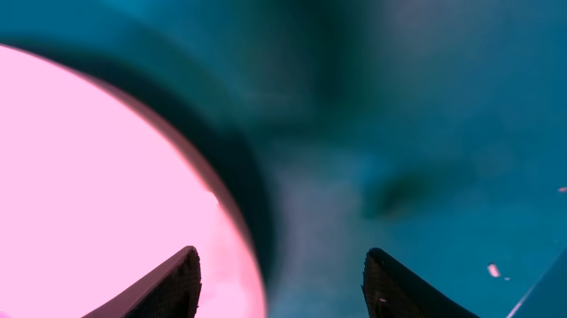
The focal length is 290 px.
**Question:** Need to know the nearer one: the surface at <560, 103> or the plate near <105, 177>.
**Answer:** the surface at <560, 103>

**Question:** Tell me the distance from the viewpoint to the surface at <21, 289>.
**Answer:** approx. 6.0 in

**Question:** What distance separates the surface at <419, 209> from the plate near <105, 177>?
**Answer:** approx. 4.8 in

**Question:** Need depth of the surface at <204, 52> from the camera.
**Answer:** approx. 3.8 in

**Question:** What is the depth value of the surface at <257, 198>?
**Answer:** approx. 4.5 in

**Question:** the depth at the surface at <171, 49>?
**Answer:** approx. 3.8 in

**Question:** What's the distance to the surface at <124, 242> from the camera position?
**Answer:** approx. 5.0 in

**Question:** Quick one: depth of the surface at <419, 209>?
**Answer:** approx. 4.2 in

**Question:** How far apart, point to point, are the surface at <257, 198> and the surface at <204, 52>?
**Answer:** approx. 2.3 in

